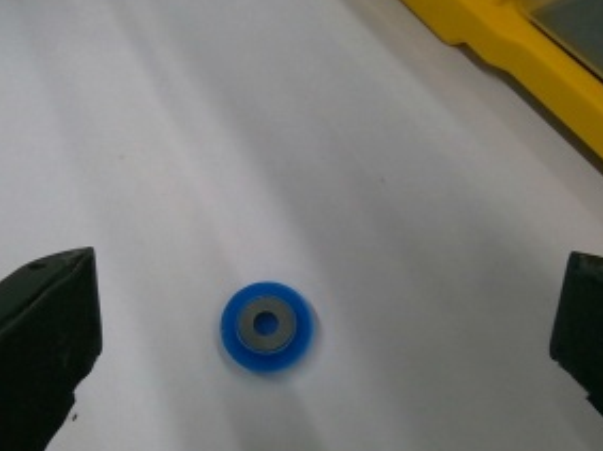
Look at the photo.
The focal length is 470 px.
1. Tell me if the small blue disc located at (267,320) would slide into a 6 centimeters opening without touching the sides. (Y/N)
Y
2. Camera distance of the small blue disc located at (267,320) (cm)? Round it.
15 centimeters
